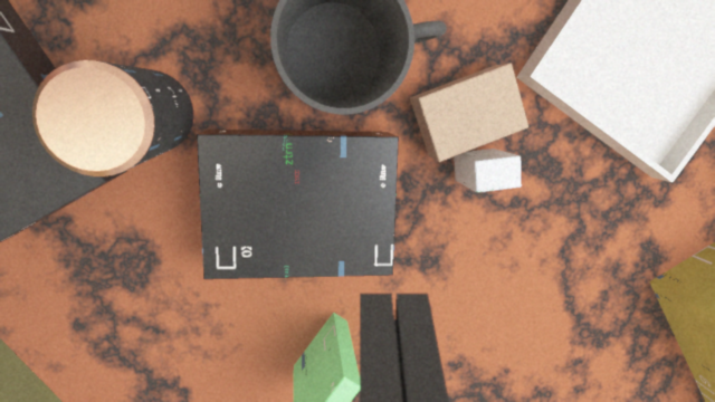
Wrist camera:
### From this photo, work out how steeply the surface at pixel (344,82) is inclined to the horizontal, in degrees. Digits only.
0

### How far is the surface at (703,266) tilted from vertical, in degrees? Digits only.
0

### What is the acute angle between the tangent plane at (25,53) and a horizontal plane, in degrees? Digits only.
90

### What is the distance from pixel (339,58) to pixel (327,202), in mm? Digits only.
121

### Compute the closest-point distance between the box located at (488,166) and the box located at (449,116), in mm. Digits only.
5

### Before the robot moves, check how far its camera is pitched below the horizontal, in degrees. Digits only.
76

